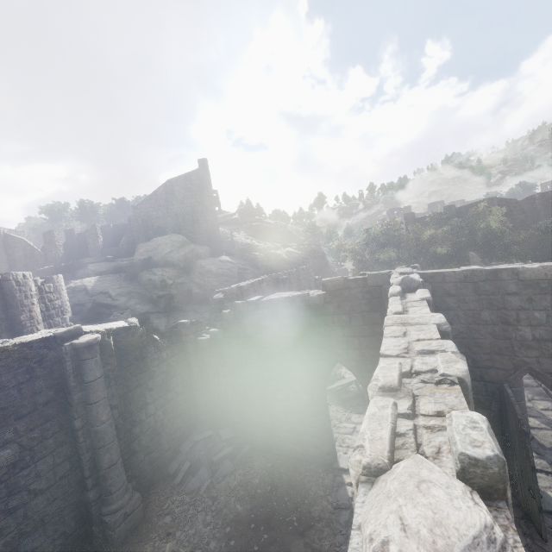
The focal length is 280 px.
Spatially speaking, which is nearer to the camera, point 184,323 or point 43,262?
point 184,323

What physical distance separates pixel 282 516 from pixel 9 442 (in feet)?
25.2

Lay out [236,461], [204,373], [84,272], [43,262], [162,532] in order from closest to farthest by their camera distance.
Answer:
[162,532] → [236,461] → [204,373] → [84,272] → [43,262]

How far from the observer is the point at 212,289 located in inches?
1139

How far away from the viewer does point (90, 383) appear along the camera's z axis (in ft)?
27.0

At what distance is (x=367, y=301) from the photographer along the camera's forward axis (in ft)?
29.5

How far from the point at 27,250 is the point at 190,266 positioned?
20.6 m

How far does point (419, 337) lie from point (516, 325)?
6441 mm

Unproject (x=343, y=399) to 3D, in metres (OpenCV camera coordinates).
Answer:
(3.57, 6.53, 14.55)

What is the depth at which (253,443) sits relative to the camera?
38.3 ft

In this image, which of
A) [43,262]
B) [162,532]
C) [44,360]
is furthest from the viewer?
[43,262]

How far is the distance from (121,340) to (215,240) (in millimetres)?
28240

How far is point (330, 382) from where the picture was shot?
53.3 feet

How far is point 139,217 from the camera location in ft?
116

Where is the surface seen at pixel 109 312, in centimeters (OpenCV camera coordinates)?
(-1552, 341, 2567)

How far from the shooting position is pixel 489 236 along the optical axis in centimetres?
2616

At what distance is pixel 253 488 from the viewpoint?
966 centimetres

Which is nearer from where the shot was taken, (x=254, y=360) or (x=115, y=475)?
(x=115, y=475)

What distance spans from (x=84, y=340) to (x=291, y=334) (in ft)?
21.7

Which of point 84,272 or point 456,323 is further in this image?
point 84,272

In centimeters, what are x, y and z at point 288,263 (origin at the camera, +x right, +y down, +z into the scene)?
(165, -165, 3641)

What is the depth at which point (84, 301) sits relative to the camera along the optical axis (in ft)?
84.0

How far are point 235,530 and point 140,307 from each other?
2222cm
